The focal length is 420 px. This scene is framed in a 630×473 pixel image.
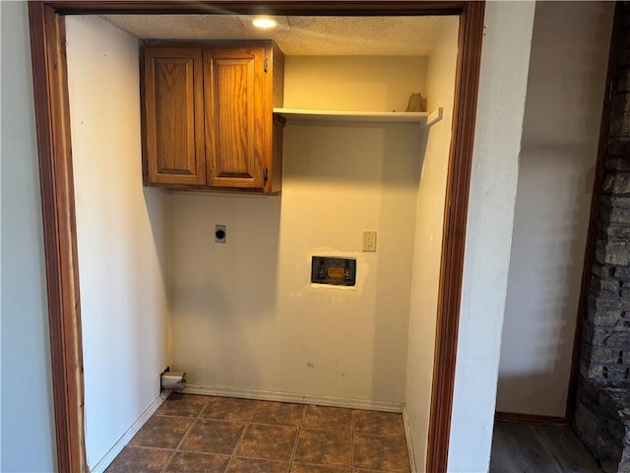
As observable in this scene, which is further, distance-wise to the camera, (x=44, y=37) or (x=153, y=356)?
(x=153, y=356)

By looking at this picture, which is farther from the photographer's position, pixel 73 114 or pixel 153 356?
pixel 153 356

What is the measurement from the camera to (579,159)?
235 cm

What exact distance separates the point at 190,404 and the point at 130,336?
71cm

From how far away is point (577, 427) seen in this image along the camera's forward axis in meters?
2.45

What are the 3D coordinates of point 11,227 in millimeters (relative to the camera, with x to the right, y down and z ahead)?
(-1123, -35, 1535)

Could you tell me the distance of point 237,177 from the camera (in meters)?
2.27

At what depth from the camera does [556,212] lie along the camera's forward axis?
2406 millimetres

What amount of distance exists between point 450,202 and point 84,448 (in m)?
1.86

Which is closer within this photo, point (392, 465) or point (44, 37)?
point (44, 37)

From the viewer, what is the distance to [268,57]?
215cm

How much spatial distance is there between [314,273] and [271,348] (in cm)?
58

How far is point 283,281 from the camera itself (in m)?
2.65

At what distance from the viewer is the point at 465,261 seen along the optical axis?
1.43m

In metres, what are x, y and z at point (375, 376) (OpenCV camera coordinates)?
(0.39, 0.90, 2.67)

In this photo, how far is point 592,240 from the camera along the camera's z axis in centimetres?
238

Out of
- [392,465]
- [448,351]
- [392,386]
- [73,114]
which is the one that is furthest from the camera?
[392,386]

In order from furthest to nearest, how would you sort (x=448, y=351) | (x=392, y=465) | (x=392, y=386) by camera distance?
(x=392, y=386) > (x=392, y=465) > (x=448, y=351)

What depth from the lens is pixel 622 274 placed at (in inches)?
89.8

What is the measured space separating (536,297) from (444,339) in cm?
132

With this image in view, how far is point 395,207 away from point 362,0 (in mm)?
1337

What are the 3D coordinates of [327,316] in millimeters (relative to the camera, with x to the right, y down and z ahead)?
(79, 514, 2658)

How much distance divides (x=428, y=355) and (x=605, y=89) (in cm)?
180
